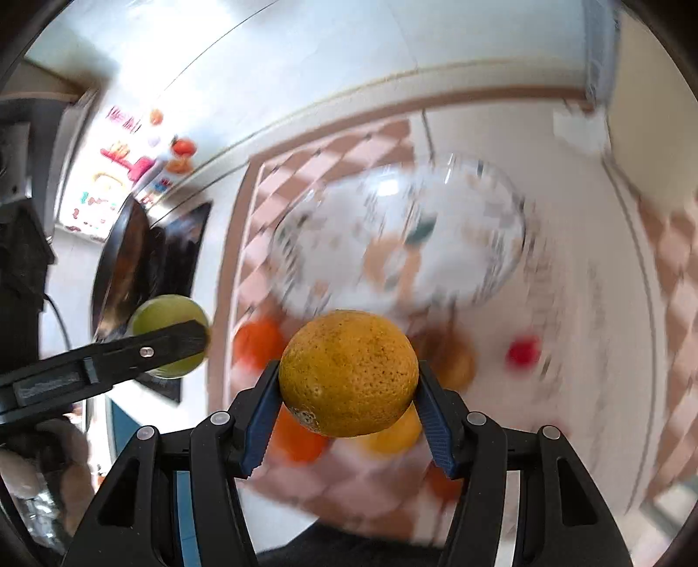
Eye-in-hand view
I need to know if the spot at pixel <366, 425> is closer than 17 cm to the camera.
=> Yes.
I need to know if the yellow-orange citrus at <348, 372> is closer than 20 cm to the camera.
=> Yes.
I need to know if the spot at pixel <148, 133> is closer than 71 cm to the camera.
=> Yes.
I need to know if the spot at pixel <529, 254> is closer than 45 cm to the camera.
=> Yes.
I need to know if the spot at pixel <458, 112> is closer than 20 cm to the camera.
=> No.
